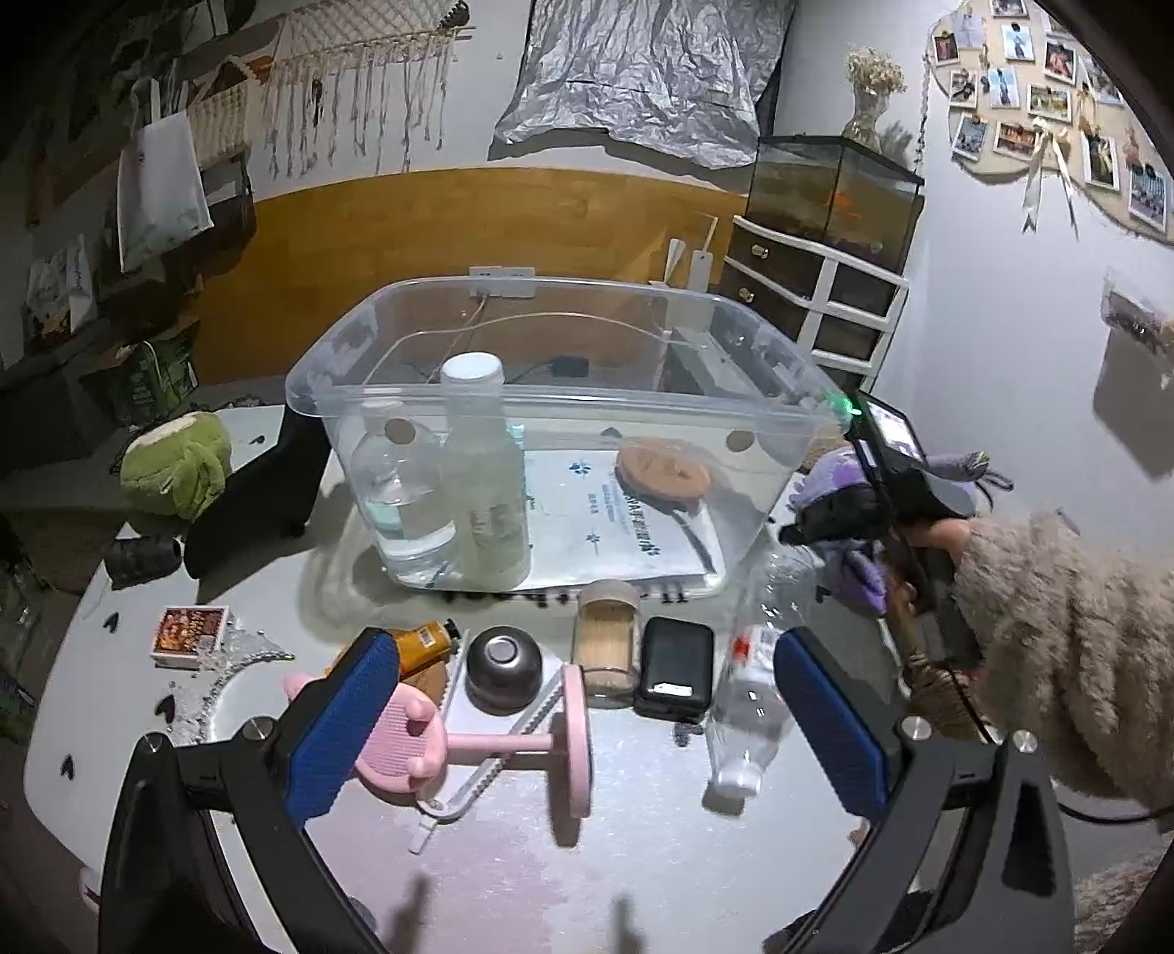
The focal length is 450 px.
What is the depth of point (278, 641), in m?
0.311
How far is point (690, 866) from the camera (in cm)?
22.0
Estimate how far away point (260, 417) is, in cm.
56.1
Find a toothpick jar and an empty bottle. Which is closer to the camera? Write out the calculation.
Toothpick jar: pixel (606, 639), depth ≈ 31.8 cm
Empty bottle: pixel (749, 683), depth ≈ 26.7 cm
Comparison: 26.7 < 31.8
Answer: empty bottle
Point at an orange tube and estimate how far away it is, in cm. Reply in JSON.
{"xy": [423, 643], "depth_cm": 30.7}
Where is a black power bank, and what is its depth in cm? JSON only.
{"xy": [676, 668], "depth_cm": 31.6}
